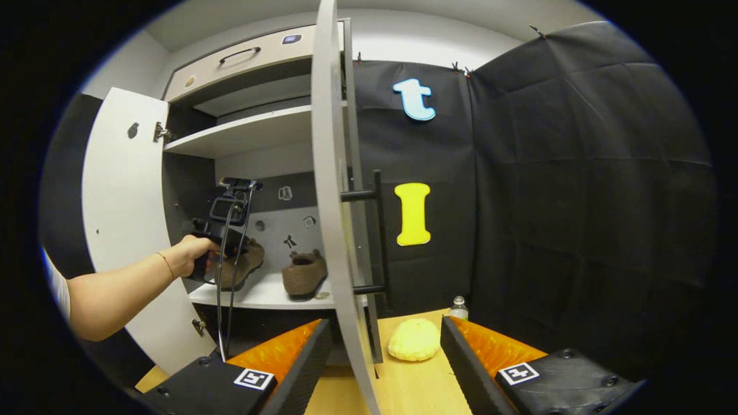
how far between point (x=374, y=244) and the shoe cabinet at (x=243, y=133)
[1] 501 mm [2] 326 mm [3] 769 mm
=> 3
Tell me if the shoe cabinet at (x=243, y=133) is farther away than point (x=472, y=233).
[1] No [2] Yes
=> 1
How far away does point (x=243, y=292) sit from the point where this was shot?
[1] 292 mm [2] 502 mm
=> 2
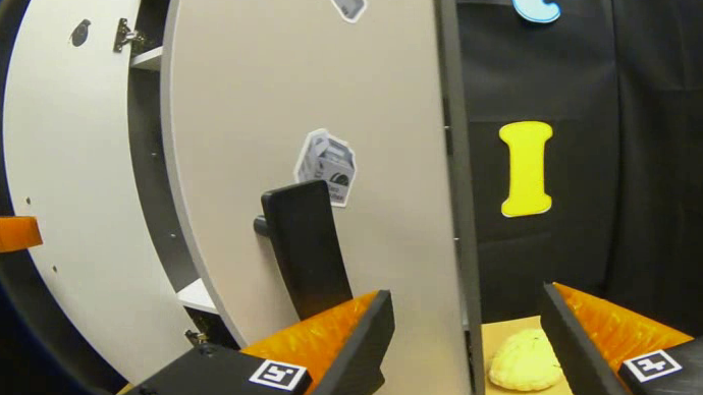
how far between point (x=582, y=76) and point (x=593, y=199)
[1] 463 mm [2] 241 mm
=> 1
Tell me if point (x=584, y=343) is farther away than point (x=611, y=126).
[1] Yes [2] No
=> 2
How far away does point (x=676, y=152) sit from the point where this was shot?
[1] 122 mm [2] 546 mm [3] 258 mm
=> 2
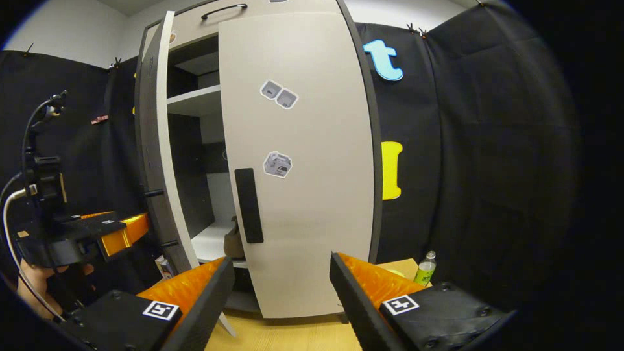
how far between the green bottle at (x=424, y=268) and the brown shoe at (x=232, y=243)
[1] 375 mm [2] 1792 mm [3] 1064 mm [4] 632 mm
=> 4
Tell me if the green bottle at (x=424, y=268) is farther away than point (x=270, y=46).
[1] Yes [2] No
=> 1
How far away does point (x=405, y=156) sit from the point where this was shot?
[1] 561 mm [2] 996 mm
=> 2
